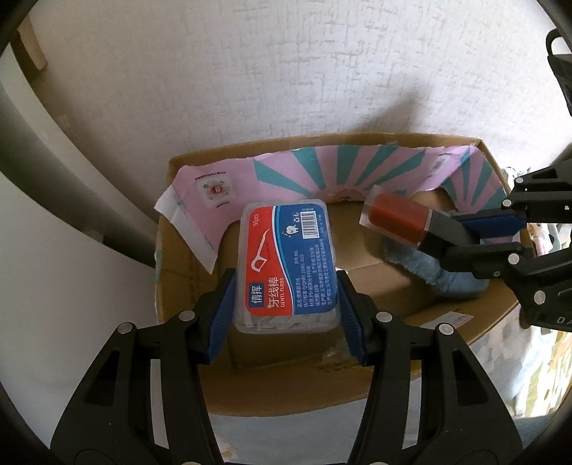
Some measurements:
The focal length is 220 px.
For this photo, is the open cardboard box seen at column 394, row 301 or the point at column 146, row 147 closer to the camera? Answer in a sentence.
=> In the comparison between the open cardboard box seen at column 394, row 301 and the point at column 146, row 147, the closer to the camera is the point at column 146, row 147.
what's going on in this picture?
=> a black gripper with blue fingertips is holding a red and blue plastic package over an open cardboard box, while another gripper on the right holds a reddish item with a dark end.
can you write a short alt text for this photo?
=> two black robot grippers holding items over an open cardboard box with a pink and teal pattern inside.
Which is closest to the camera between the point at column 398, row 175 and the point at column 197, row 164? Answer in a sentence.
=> Depth-wise, of the point at column 398, row 175 and the point at column 197, row 164, the nearer is the point at column 197, row 164.
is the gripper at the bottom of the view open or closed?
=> it's partly open, with its fingers closed around a package.
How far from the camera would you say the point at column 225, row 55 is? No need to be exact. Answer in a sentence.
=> From where the picture was taken, the point at column 225, row 55 is about 10 centimeters away.
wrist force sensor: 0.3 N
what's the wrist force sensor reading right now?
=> it's reading 0.3 N.
